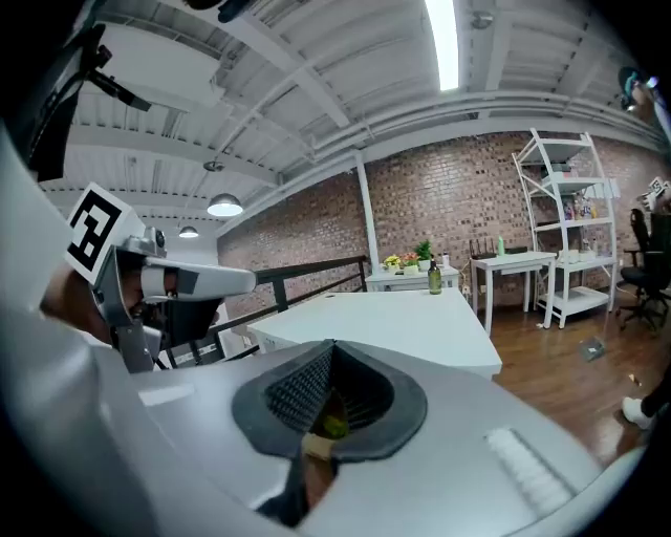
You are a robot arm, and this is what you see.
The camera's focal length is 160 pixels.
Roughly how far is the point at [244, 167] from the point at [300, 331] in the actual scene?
Approx. 2.81m
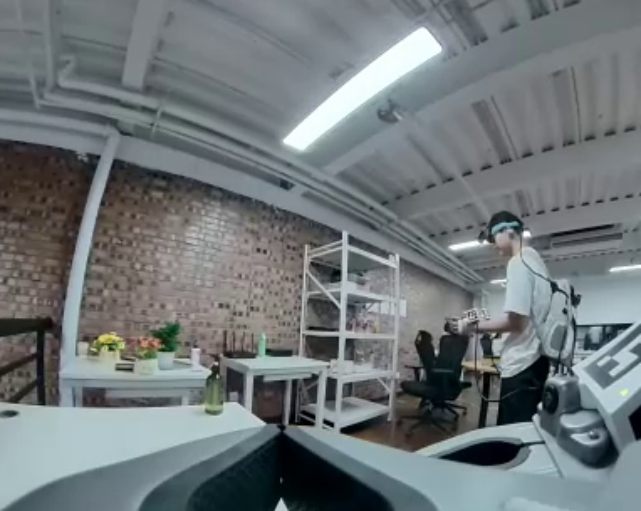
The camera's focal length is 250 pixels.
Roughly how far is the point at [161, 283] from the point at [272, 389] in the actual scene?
Approx. 1.44m
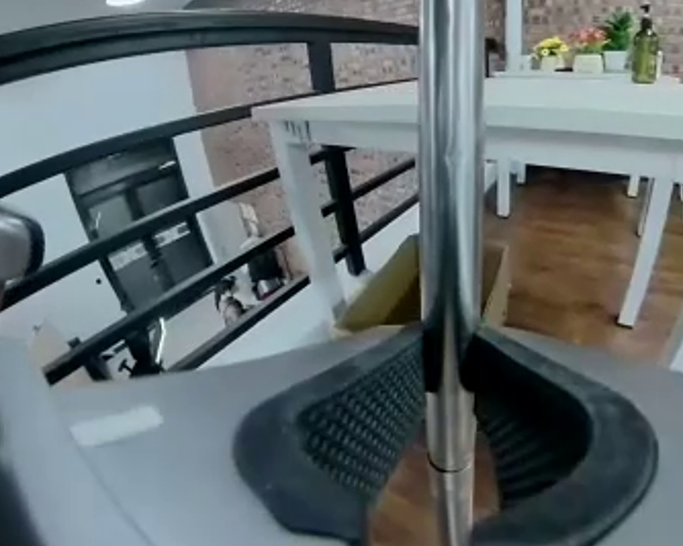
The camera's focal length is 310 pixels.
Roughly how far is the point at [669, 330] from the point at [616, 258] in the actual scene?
Approx. 0.41m
